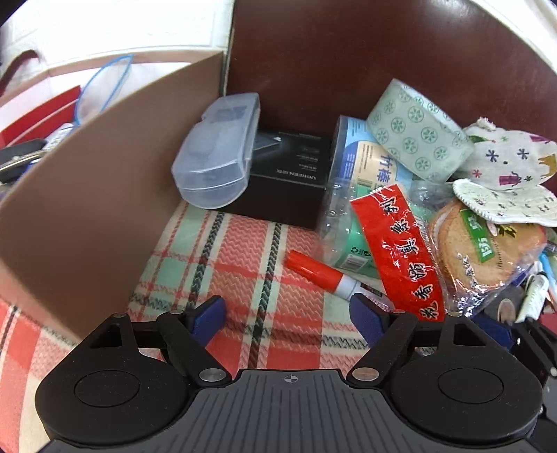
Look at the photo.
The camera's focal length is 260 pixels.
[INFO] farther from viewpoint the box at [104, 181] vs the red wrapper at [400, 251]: The red wrapper.
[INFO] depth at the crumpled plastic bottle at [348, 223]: 6.5 inches.
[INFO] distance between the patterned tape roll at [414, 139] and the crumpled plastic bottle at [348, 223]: 3.2 inches.
